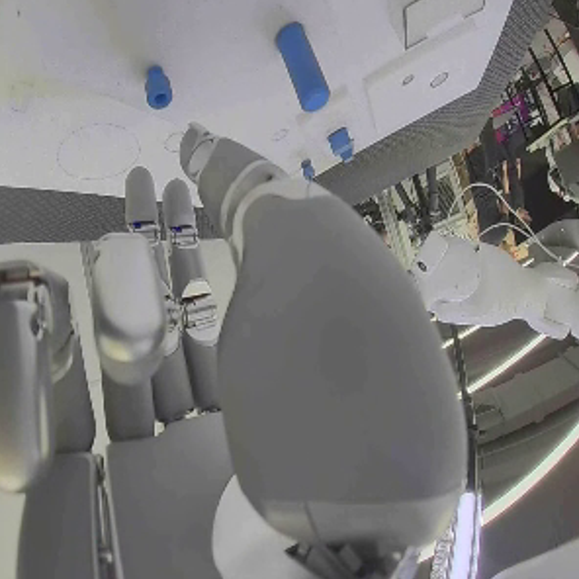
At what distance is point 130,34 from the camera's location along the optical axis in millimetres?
82

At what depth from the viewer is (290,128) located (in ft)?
0.749

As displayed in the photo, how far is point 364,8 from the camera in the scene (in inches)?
4.84

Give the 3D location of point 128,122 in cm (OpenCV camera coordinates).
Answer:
(-10.3, -8.7, 13.5)

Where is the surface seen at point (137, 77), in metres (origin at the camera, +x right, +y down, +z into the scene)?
(-0.079, -0.092, 0.107)

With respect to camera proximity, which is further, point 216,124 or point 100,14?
point 216,124

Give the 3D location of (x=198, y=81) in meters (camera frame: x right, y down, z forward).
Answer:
(-0.052, -0.100, 0.131)

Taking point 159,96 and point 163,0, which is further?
point 159,96

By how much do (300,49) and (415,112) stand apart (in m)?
0.244

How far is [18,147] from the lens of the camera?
0.317ft

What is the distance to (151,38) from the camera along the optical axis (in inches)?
3.55

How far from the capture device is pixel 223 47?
0.116 meters

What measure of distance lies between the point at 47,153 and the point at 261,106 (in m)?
0.161

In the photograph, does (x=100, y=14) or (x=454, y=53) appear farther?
(x=454, y=53)

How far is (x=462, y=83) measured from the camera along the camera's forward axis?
24.7 centimetres

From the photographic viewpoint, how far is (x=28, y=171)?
118 mm

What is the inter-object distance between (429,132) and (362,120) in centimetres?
20.8

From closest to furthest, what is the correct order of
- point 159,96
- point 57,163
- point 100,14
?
1. point 100,14
2. point 159,96
3. point 57,163

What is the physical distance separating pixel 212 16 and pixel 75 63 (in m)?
0.072

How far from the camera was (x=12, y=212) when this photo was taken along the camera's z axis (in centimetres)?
14.5

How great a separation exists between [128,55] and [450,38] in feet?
0.800

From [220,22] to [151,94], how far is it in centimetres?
4.6

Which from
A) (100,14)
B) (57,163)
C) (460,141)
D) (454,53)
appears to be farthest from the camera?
(460,141)
